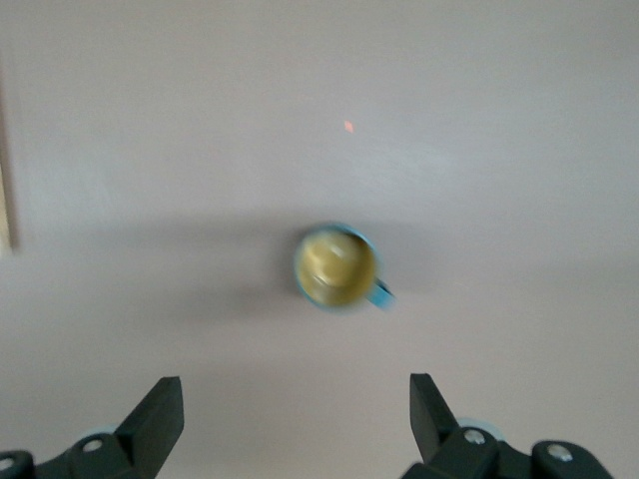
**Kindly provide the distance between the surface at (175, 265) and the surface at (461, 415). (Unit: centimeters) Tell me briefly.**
approx 40.4 cm

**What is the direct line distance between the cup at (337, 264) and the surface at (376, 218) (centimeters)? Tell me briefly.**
roughly 7.3 cm

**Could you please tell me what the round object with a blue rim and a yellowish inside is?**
It is a mug, seen from above.

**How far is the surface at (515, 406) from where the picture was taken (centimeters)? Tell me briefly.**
Somewhere near 48.5 cm.

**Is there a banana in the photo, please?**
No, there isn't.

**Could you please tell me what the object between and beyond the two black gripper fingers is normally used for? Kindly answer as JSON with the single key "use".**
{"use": "holding drinks"}

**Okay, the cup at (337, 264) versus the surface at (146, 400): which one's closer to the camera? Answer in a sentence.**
It looks like the surface at (146, 400) is nearer.

